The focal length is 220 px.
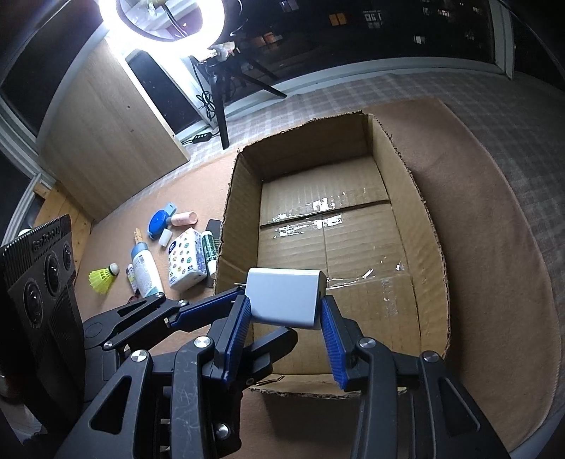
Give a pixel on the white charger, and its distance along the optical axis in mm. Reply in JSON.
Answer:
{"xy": [284, 300], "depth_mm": 123}

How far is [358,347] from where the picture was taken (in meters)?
0.076

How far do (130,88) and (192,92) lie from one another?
15.9 cm

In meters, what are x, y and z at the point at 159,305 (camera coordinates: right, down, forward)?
(-0.092, 0.045, 0.139)

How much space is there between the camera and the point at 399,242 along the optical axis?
0.642ft

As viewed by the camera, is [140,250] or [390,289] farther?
[140,250]

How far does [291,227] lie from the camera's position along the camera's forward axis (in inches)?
9.98

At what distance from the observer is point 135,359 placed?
2.42 inches

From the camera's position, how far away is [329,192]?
0.825 feet

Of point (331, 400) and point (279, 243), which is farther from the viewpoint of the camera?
point (279, 243)

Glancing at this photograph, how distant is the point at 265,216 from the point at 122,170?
51.1 centimetres

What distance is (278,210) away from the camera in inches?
10.64

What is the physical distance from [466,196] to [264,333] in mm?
277

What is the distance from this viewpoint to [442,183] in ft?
0.665

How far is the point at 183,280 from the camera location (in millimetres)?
261

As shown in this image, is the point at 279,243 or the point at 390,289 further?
the point at 279,243

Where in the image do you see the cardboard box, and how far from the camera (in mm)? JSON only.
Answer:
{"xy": [429, 226], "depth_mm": 133}

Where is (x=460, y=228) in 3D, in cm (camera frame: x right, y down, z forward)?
(18.8, -1.7, 17.5)

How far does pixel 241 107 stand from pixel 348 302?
525 millimetres
